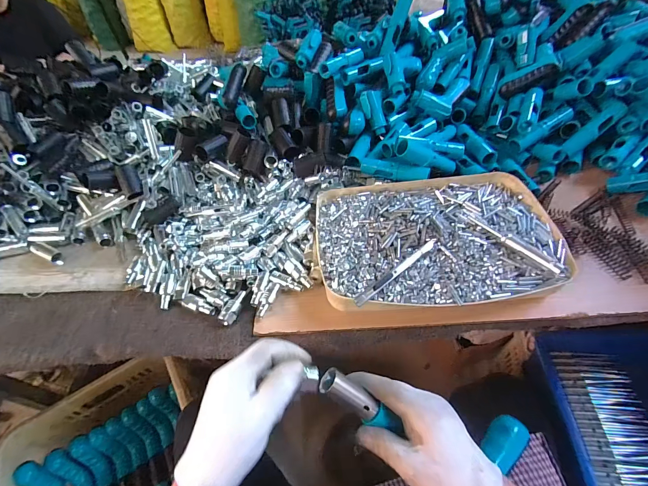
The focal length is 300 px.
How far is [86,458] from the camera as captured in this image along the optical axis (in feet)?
2.205

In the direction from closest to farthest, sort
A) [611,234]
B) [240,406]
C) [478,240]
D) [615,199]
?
1. [240,406]
2. [478,240]
3. [611,234]
4. [615,199]

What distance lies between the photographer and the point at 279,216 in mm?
515

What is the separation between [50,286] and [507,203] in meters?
0.754

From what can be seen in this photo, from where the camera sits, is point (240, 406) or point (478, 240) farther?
point (478, 240)

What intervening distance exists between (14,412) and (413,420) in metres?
1.280

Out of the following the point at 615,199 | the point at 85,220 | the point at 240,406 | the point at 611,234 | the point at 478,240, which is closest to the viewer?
the point at 240,406

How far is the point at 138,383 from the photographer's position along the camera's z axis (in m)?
0.750

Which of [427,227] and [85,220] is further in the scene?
[85,220]

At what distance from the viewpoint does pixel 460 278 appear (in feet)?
1.295

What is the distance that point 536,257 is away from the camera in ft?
1.271

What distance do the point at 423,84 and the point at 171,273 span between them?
0.610 metres

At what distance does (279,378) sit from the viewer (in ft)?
0.845

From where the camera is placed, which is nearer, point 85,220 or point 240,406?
point 240,406

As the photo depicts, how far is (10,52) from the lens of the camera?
135.5cm

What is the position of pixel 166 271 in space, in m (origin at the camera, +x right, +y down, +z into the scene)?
(-0.249, 0.045, 0.480)

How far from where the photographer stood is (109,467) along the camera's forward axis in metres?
0.689

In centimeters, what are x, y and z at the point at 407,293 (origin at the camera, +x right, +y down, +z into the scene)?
(10.5, 6.4, 37.9)

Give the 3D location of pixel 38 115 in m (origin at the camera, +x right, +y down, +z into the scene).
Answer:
(-0.610, -0.273, 0.647)

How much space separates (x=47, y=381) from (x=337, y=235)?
3.243 ft

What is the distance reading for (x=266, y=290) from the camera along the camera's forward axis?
1.439 feet

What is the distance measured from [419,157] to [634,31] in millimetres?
506

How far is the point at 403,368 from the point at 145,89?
1058 millimetres
